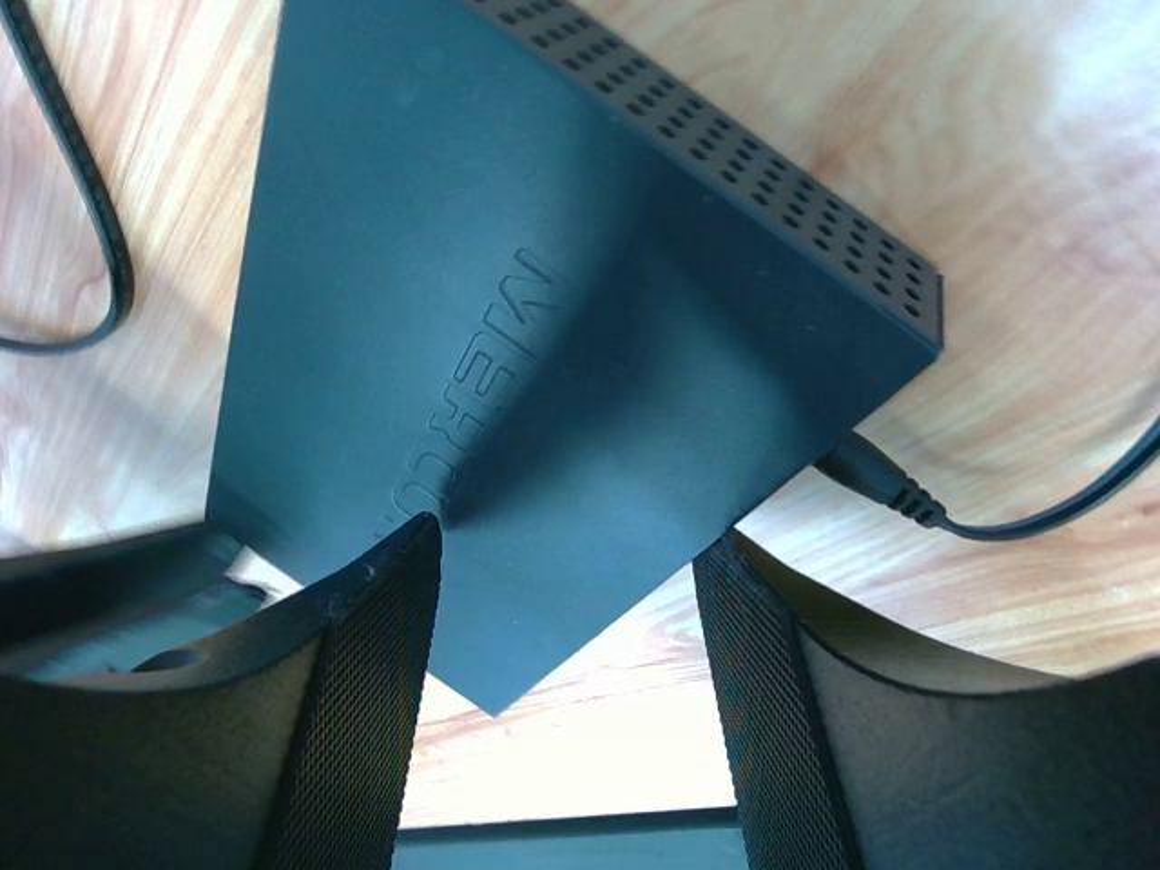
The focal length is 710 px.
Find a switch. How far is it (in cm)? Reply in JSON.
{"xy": [544, 327], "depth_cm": 10.9}
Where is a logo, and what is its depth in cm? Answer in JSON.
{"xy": [475, 390], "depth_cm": 12.3}
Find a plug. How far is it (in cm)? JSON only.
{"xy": [883, 481], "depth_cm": 12.1}
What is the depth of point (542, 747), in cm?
25.6
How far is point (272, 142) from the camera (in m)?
0.108
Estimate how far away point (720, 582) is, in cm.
12.5
